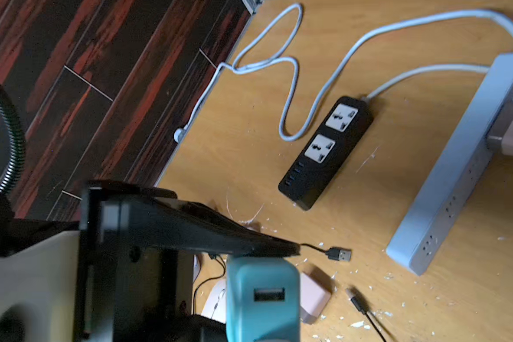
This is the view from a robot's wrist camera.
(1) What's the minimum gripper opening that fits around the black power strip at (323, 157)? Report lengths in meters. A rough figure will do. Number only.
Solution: 0.05
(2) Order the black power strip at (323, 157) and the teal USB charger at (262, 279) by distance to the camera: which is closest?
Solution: teal USB charger
